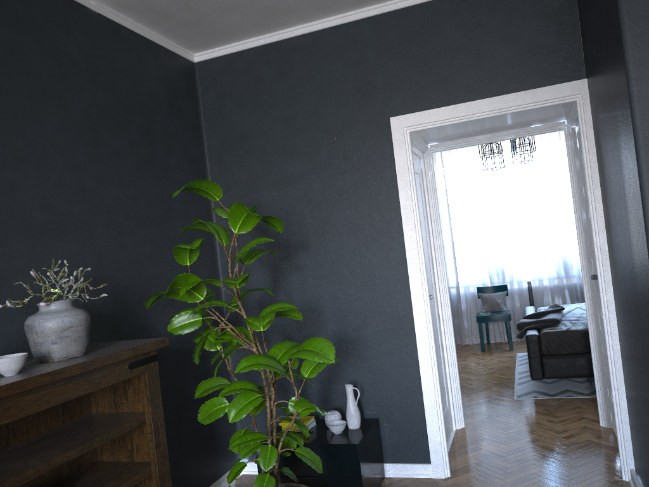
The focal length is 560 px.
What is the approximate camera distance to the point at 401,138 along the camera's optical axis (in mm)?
3515

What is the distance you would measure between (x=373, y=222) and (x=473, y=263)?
455 centimetres

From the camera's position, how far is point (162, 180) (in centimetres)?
350

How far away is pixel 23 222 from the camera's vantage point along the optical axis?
2492 mm

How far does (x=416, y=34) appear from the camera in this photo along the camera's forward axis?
3502 mm

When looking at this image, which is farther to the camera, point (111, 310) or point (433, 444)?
point (433, 444)

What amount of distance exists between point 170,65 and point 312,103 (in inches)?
38.3

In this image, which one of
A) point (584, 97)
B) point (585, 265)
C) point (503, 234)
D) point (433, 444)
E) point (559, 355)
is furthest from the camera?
point (503, 234)

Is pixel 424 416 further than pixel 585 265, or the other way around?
pixel 585 265

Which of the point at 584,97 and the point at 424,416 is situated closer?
the point at 584,97

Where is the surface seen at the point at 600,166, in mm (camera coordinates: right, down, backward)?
(1499, -467, -3052)

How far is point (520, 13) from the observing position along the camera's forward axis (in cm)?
330

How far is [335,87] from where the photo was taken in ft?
12.1

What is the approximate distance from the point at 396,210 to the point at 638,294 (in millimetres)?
1532

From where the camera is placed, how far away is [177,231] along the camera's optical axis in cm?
359

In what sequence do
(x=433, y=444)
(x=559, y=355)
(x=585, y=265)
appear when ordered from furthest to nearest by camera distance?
(x=559, y=355) > (x=585, y=265) > (x=433, y=444)

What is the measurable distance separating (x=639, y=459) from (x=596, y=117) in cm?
181

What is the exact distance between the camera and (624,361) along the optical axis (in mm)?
3035

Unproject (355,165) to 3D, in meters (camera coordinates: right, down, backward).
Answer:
(0.20, -0.56, -3.66)

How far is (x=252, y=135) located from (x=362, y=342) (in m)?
1.60

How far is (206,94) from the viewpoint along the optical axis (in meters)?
4.01

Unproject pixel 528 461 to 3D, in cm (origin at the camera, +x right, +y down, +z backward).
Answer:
(131, 134, -360)

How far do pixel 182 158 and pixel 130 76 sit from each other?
0.63 m
